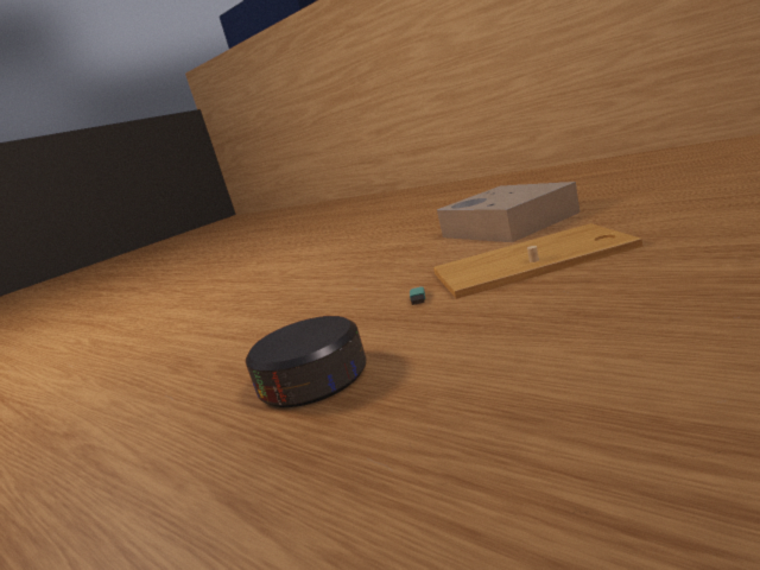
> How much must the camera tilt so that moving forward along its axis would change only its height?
74 degrees
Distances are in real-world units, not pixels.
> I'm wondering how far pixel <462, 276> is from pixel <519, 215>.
148 millimeters
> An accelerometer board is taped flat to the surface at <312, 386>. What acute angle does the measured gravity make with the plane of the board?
0 degrees
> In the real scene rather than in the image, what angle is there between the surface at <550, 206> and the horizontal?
90 degrees
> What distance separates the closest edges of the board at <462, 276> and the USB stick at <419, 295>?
22 millimeters
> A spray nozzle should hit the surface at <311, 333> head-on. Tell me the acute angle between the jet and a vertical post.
0 degrees
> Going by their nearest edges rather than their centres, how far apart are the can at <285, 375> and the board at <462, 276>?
116 millimeters
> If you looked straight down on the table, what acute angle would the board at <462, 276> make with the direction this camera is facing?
88 degrees
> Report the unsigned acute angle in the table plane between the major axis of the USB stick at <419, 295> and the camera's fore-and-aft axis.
8 degrees
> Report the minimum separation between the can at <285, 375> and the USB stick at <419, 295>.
93 millimeters
